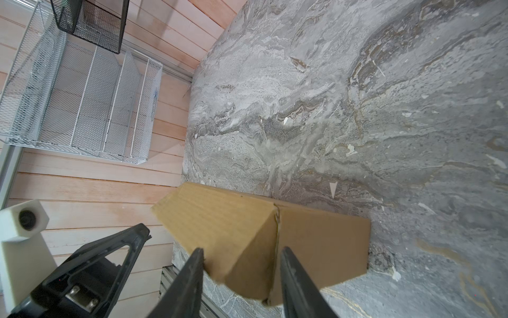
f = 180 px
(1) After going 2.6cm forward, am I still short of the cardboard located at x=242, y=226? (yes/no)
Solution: no
